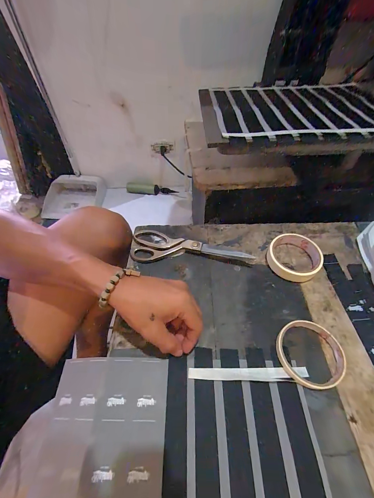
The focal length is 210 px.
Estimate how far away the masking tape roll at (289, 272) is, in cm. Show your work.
Edge pixels: (266, 258), (323, 258)
True span across the view ≈ 10.4 cm
Apparent span = 323 - 266 = 57 px
Distance from the camera = focal length · true span / apparent span = 210 · 10.4 / 57 = 38.3 cm
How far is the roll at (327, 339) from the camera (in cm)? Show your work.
Edge pixels: (277, 355), (345, 355)
True span across the view ≈ 9.5 cm
Apparent span = 345 - 277 = 68 px
Distance from the camera = focal length · true span / apparent span = 210 · 9.5 / 68 = 29.3 cm
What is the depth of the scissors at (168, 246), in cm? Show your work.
Edge pixels: (130, 255), (253, 256)
True span across the view ≈ 23.7 cm
Apparent span = √((253 - 130)² + (256 - 255)²) = 123 px
Distance from the camera = focal length · true span / apparent span = 210 · 23.7 / 123 = 40.5 cm
